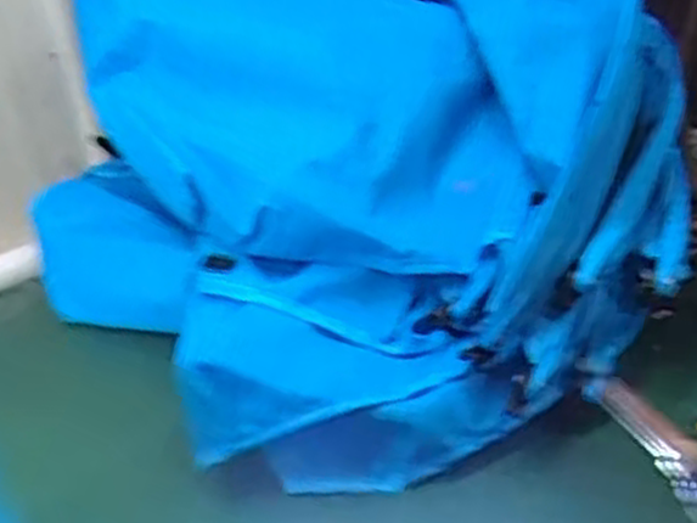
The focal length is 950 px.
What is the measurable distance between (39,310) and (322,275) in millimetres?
308

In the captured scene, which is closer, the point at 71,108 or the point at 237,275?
the point at 237,275

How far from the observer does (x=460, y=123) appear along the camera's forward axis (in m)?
0.724

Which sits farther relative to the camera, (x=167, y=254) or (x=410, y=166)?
(x=167, y=254)

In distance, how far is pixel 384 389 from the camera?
661 mm

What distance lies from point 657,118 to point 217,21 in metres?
0.376

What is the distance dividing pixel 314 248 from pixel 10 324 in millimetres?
334

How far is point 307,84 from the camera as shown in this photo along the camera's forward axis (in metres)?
0.748

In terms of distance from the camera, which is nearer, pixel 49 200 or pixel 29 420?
pixel 29 420

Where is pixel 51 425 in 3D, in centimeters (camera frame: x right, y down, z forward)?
(-23.7, 13.1, 79.4)

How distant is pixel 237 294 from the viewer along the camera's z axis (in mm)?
714

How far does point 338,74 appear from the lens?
750 mm

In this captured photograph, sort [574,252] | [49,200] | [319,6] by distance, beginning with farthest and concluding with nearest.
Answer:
1. [49,200]
2. [319,6]
3. [574,252]

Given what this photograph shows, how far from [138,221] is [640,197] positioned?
1.422 ft

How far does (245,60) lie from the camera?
74.5cm

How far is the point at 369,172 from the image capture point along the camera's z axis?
2.361 feet

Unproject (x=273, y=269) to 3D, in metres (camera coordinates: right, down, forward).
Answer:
(-0.056, 0.006, 0.721)

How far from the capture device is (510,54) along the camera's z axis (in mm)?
737

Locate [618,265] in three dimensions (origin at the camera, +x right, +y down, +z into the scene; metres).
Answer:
(0.208, 0.003, 0.717)

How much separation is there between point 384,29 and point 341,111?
84 mm

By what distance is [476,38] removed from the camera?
2.406 ft

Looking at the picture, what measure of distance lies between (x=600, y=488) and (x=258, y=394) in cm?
23.5

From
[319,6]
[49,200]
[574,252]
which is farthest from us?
[49,200]
